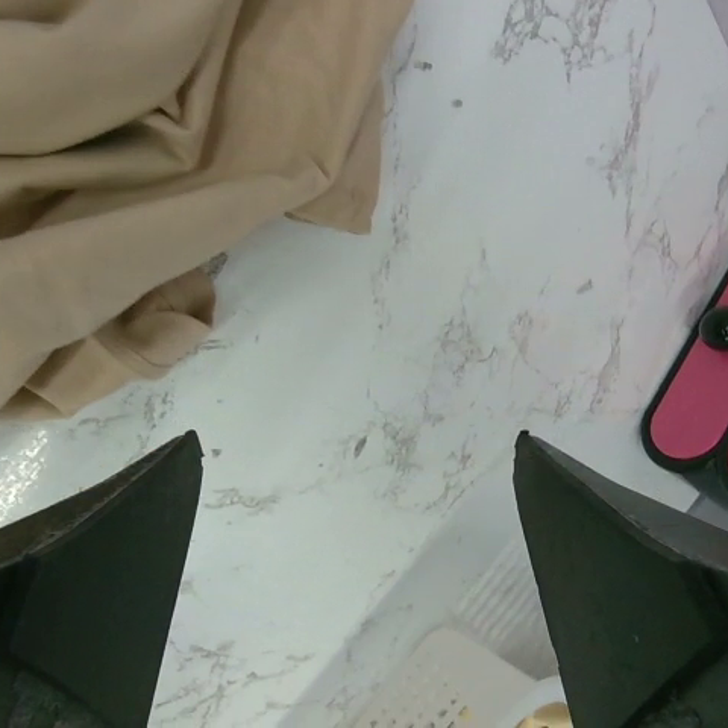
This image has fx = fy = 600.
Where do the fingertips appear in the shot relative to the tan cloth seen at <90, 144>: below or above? below
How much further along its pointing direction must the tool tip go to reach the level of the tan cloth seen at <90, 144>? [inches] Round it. 4
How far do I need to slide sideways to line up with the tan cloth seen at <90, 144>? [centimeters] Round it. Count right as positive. -9
